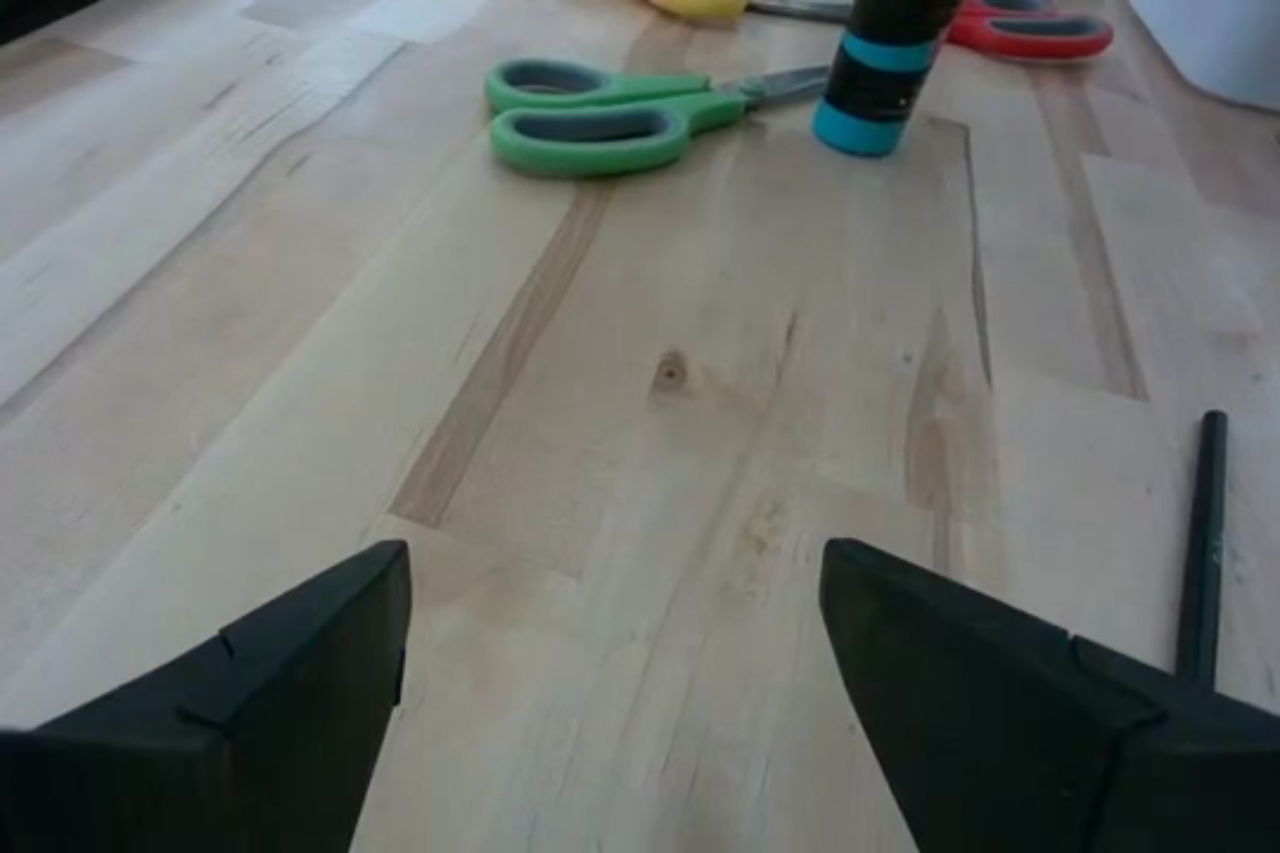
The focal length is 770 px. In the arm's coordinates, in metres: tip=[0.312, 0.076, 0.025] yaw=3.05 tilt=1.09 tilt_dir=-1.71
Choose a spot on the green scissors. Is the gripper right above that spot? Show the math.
Green scissors: at (589, 122)
Where the gripper would land: (585, 695)
Gap right in the image: about 0.005 m
Gap up in the image: about 0.202 m
Image right, in the arm's axes = (cos(yaw), sin(yaw)) = (cos(3.05), sin(3.05)) = (-0.996, 0.091)
Image up, in the arm's axes = (-sin(yaw), cos(yaw)) = (-0.091, -0.996)
Move = gap right * image right + gap up * image up = 0.005 * (-0.996, 0.091) + 0.202 * (-0.091, -0.996) = (-0.023, -0.201) m
Goal = tip + move = (0.312, 0.076) + (-0.023, -0.201) = (0.289, -0.125) m
Distance to move = sqrt((-0.023)^2 + (-0.201)^2) = 0.202 m
Lined up (within 0.02 m)? 0.202 >= 0.02, so no
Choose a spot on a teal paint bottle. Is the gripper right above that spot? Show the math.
Teal paint bottle: at (890, 43)
Where the gripper would land: (585, 695)
Gap right in the image: about 0.106 m
Gap up in the image: about 0.217 m
Image right, in the arm's axes = (cos(yaw), sin(yaw)) = (cos(3.05), sin(3.05)) = (-0.996, 0.091)
Image up, in the arm's axes = (-sin(yaw), cos(yaw)) = (-0.091, -0.996)
Move = gap right * image right + gap up * image up = 0.106 * (-0.996, 0.091) + 0.217 * (-0.091, -0.996) = (-0.125, -0.206) m
Goal = tip + move = (0.312, 0.076) + (-0.125, -0.206) = (0.187, -0.130) m
Distance to move = sqrt((-0.125)^2 + (-0.206)^2) = 0.241 m
Lined up (within 0.02 m)? 0.241 >= 0.02, so no
